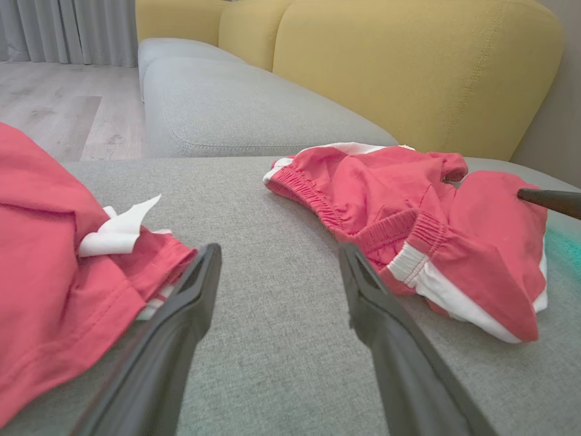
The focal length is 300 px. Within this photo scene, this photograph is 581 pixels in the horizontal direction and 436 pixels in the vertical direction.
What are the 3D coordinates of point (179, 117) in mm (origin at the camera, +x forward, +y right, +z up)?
(600, -225, 204)

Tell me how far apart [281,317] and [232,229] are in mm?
87

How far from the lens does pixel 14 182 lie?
0.16m

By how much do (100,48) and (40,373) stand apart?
11.983 ft

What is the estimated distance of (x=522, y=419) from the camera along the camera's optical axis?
5.66 inches

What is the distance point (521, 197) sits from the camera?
277mm

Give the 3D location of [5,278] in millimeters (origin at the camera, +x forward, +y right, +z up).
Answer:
(114, -119, -25)

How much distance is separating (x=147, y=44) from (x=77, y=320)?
7.517 feet

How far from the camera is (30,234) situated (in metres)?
0.13

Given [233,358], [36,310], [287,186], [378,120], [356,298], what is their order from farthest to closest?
[378,120], [287,186], [233,358], [36,310], [356,298]

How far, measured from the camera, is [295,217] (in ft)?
0.83

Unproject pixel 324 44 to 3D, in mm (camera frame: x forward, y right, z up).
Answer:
(1091, 122, 628)

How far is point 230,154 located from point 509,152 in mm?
742

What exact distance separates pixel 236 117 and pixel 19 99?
1866 mm

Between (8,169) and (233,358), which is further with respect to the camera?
(8,169)

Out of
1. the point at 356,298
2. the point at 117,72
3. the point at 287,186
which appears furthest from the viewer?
the point at 117,72

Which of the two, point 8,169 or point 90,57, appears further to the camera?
point 90,57

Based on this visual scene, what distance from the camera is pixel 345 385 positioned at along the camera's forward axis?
14.2cm

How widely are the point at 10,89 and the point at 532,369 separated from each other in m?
2.68

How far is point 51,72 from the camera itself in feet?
7.62

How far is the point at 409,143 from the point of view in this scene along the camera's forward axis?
76.7 centimetres

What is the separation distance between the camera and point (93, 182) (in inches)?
10.60

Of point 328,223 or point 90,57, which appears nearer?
point 328,223
